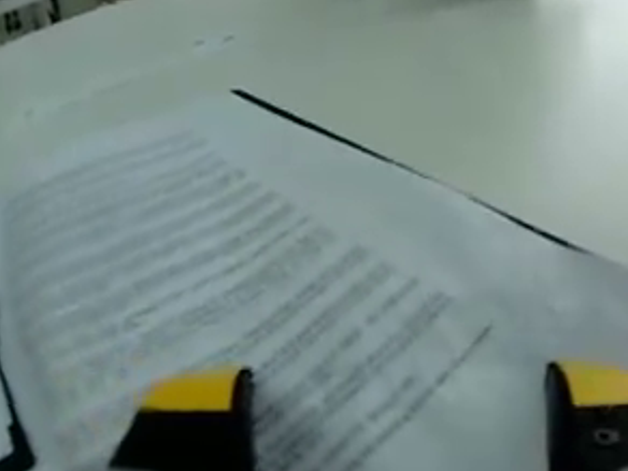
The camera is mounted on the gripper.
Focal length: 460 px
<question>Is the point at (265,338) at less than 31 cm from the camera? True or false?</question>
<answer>true</answer>
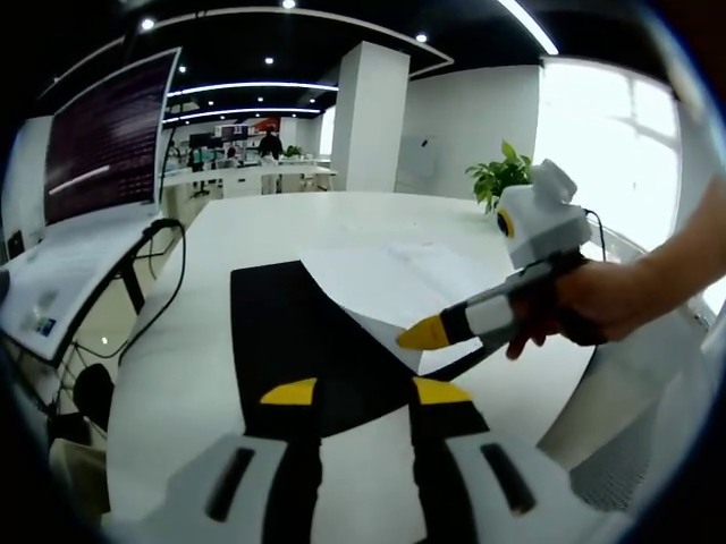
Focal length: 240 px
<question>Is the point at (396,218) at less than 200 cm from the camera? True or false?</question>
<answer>true</answer>
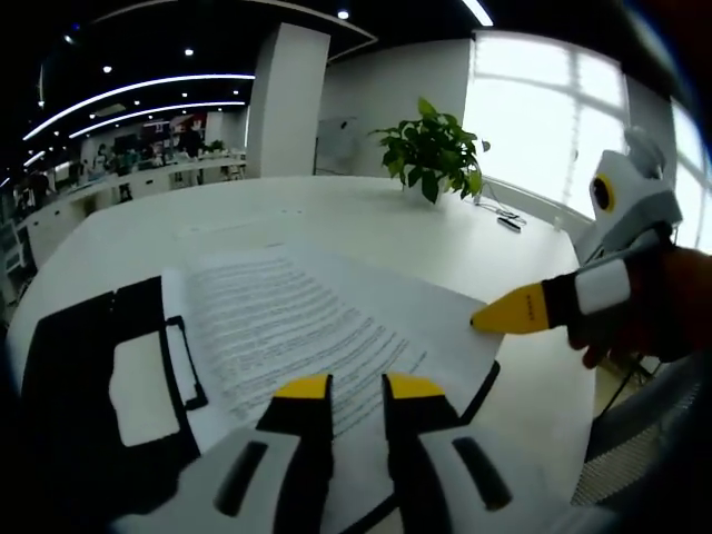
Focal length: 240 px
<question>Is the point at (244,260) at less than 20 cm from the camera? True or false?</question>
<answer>false</answer>
